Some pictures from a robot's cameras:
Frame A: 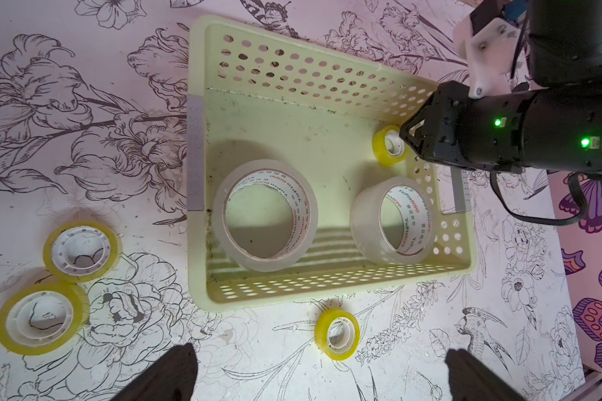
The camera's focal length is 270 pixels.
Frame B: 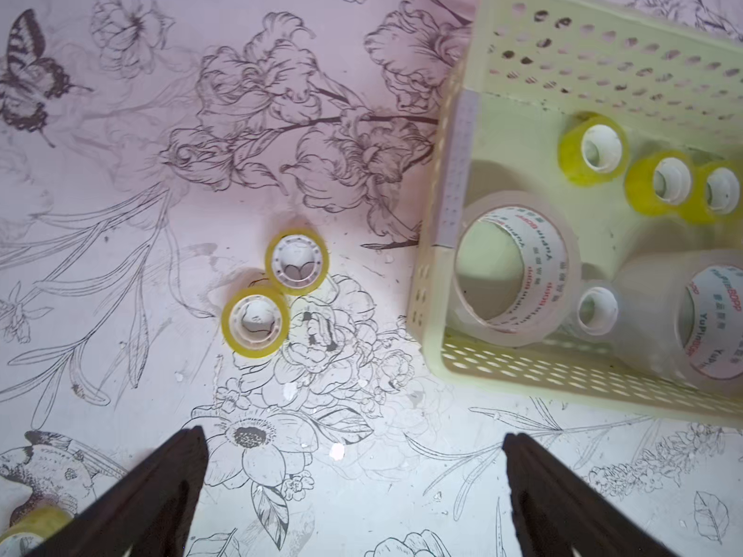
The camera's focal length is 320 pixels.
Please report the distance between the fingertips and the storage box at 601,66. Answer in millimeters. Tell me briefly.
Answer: About 269 mm straight-line.
